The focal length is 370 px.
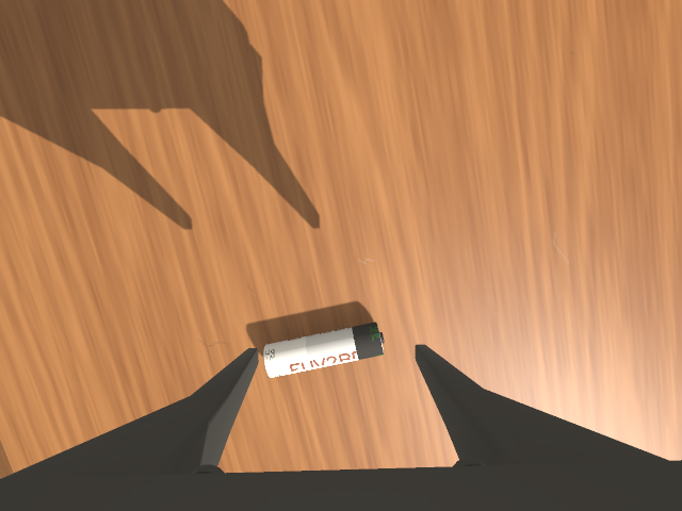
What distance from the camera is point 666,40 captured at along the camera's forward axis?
14.9 centimetres

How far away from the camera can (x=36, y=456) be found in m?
0.177

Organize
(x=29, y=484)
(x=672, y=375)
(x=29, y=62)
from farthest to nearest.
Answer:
1. (x=672, y=375)
2. (x=29, y=62)
3. (x=29, y=484)

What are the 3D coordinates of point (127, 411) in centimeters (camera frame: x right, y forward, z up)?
(-10.0, 17.3, -7.3)

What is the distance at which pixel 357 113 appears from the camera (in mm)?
153

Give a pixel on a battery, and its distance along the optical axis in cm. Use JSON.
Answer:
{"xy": [323, 349], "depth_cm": 15.5}

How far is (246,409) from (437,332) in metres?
0.095

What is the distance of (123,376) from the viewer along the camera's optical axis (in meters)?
0.171

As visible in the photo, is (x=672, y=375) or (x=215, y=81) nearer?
(x=215, y=81)

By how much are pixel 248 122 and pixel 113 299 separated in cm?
9.8

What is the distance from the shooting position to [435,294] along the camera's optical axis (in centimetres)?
16.6

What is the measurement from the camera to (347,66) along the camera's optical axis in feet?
0.492

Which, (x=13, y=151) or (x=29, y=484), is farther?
(x=13, y=151)

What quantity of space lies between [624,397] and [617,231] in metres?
0.079

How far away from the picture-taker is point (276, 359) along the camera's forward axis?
0.155 metres

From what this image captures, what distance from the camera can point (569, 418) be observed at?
176 mm

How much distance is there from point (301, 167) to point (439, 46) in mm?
74

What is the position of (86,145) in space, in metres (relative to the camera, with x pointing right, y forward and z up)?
(-0.105, 0.154, 0.046)
